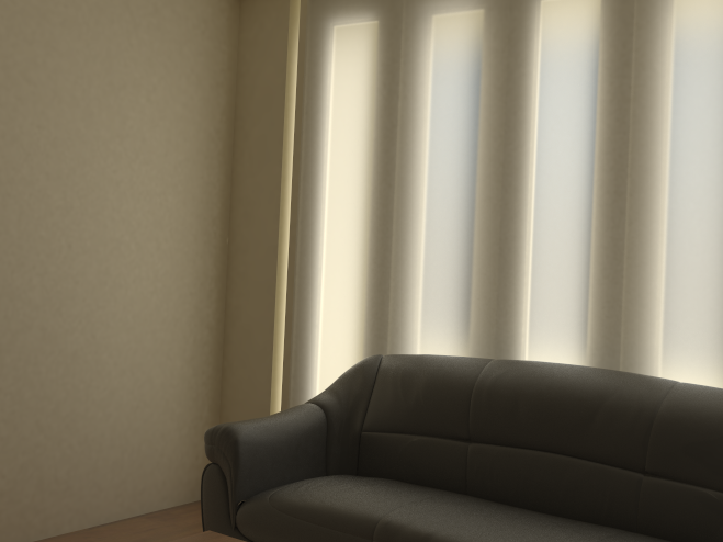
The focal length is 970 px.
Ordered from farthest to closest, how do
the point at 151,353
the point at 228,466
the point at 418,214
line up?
the point at 151,353 → the point at 418,214 → the point at 228,466

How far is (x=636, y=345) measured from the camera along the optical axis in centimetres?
374

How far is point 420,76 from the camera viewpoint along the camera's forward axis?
4.33m

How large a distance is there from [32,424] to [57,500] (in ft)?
1.26

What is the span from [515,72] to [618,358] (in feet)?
4.09

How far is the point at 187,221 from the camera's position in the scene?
15.9 ft

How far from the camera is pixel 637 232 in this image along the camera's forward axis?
3.73 m

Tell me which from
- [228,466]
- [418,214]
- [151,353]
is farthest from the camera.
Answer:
[151,353]

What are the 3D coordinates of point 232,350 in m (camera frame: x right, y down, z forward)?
(-0.67, 0.41, 5.05)

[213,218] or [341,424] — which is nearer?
[341,424]

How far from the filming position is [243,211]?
16.5 ft

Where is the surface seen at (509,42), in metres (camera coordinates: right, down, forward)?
(0.63, -0.97, 4.07)

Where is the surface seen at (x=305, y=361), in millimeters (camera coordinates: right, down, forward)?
(-270, 436, 4730)

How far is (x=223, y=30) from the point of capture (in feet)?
16.3

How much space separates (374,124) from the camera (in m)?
4.49

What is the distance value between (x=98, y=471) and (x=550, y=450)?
214 centimetres

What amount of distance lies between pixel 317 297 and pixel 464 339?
2.74 feet

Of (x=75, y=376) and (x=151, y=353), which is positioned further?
(x=151, y=353)

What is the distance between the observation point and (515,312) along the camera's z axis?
4.05m

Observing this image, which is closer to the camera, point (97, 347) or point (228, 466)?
point (228, 466)

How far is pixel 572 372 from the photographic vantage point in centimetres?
360

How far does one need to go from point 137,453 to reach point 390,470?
143 cm

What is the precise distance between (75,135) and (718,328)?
2.78 metres
